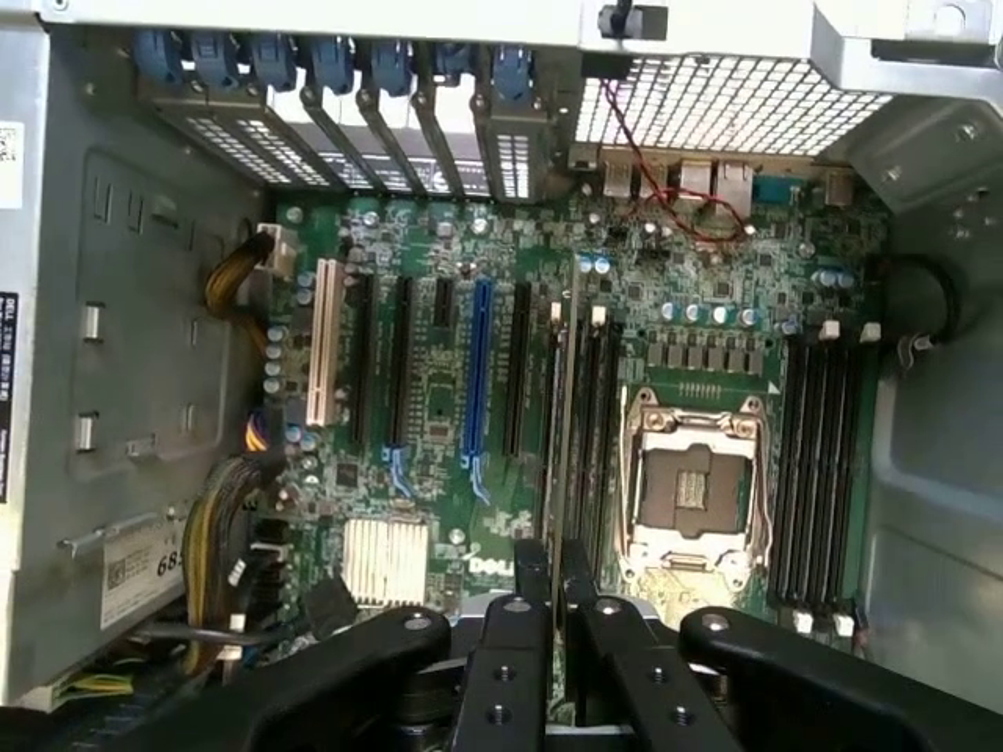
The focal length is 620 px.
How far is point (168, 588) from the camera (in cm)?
27.3
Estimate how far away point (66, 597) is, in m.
0.210
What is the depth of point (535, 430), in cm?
32.6
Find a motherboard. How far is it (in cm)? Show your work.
Location: (492, 376)
Opposite edges: (263, 390), (871, 403)
Size in pixels = sqrt((871 - 263)**2 + (403 - 390)**2) = 608 px
True size ~ 31.7 cm
Depth = focal length * true size / size in pixels = 620 * 31.7 / 608 = 32.3 cm
